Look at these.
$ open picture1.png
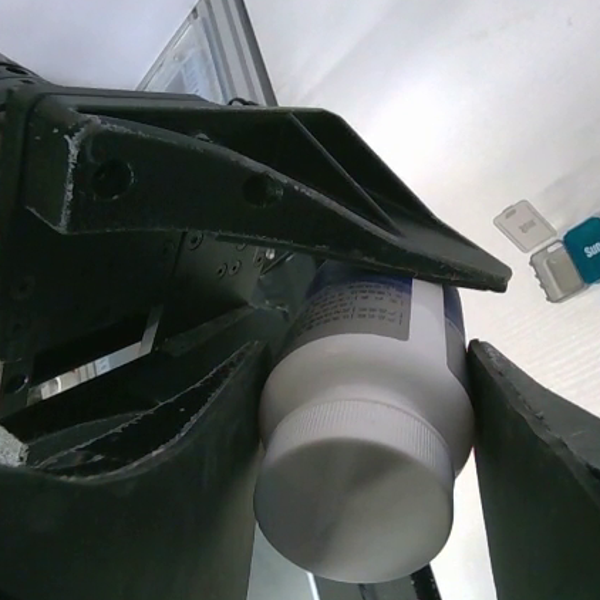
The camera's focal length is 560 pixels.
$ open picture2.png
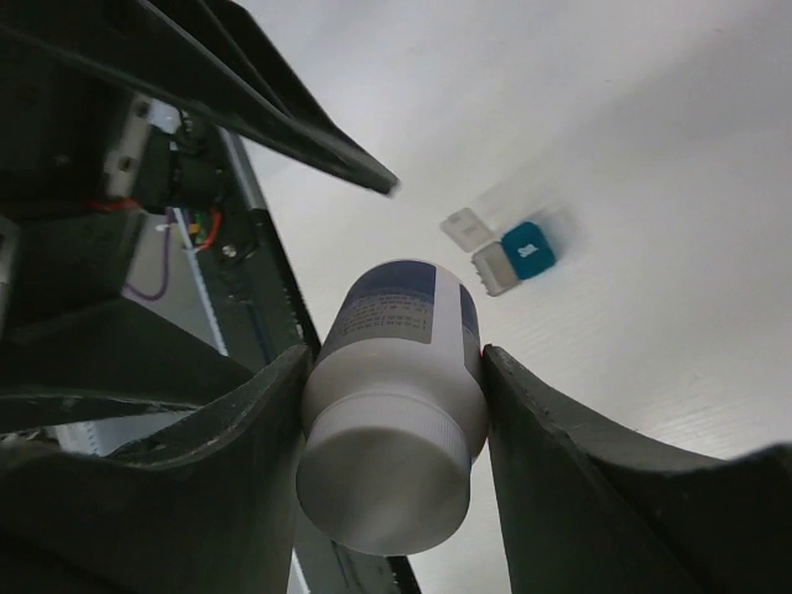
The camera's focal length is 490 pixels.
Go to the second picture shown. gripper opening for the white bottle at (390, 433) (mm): 45
